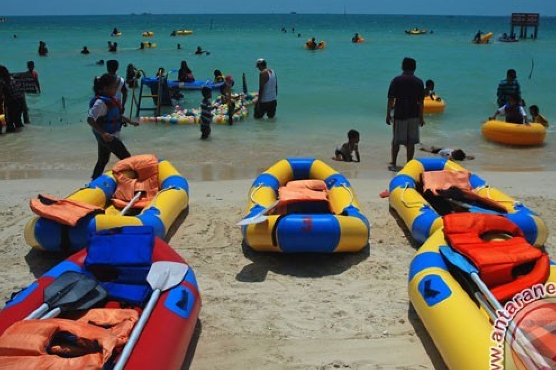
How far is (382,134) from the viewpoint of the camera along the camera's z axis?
10.4 m

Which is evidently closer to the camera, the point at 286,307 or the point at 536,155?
the point at 286,307

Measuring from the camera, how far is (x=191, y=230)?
5.10 m

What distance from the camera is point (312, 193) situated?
16.2 feet

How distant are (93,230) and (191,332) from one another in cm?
156

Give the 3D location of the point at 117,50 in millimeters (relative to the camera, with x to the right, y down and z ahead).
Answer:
(-9119, -7655, 30429)

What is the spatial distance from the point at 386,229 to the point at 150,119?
7.40 m

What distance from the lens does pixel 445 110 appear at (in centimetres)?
1305

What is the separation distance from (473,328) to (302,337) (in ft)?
3.52

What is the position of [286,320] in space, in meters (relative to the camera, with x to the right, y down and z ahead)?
(0.06, 0.90, 3.56)

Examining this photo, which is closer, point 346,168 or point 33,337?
point 33,337

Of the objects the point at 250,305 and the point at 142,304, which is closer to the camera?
the point at 142,304

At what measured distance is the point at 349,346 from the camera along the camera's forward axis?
3.27 metres

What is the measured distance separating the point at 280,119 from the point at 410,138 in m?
5.22

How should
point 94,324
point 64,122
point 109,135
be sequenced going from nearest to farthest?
1. point 94,324
2. point 109,135
3. point 64,122

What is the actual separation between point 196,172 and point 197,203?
6.28 ft

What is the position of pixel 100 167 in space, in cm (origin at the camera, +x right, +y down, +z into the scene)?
(-193, -19, 586)

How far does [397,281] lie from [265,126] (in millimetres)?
7215

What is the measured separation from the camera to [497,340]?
2.66 meters

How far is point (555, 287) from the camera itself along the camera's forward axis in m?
3.27

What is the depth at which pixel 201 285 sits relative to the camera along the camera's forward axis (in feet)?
13.3

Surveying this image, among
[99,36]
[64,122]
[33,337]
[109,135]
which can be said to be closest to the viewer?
[33,337]

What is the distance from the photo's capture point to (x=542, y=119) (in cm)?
980
